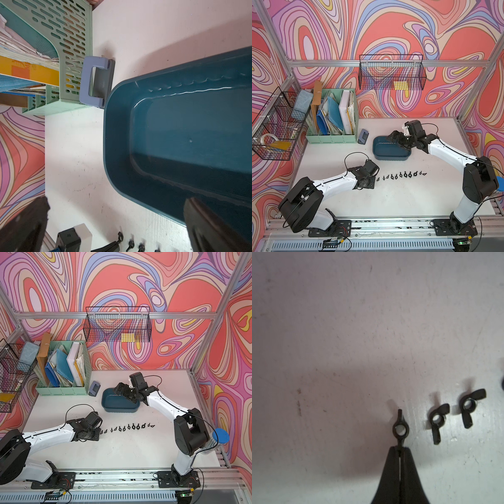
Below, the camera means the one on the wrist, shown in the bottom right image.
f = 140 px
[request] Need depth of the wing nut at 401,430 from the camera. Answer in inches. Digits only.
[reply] 4.0
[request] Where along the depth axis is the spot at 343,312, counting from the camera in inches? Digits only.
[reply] 3.7
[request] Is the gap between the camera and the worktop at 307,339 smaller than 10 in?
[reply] yes
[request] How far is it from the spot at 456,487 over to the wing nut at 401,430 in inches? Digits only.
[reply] 2.6
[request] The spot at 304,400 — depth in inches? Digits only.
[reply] 4.1
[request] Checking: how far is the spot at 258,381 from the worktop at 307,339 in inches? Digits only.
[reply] 1.6
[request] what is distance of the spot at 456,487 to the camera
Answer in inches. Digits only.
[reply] 4.1
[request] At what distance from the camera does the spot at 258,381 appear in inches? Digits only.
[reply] 4.1
